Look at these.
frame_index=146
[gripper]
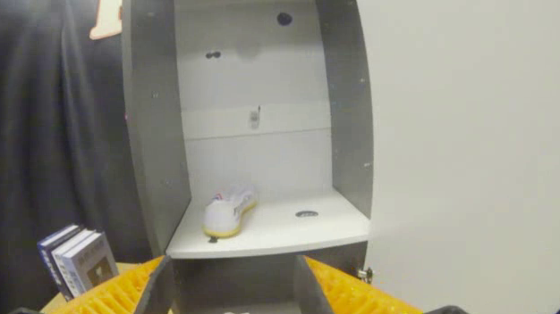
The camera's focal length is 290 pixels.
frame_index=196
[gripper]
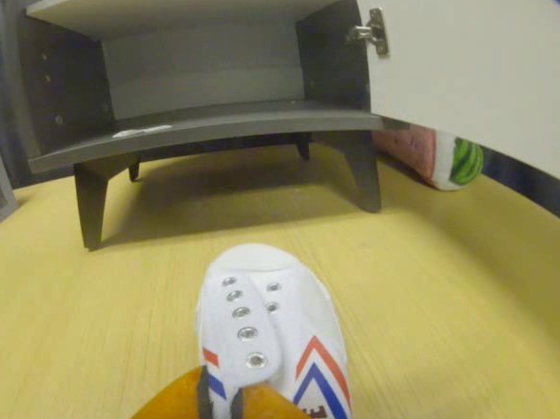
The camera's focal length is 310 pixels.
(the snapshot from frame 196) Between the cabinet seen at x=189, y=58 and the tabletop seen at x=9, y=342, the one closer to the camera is the tabletop.
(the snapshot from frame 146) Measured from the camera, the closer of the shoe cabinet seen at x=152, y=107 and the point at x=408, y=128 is the point at x=408, y=128.
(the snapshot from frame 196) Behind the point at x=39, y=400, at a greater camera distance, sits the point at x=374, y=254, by 19 cm.
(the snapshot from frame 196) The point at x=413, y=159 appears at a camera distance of 49 cm.
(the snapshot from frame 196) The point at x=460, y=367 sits 18 cm from the camera.
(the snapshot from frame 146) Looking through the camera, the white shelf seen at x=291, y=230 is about 49 cm away.
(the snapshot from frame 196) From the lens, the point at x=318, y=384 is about 13 cm away.
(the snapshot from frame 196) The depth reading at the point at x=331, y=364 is 14 cm.
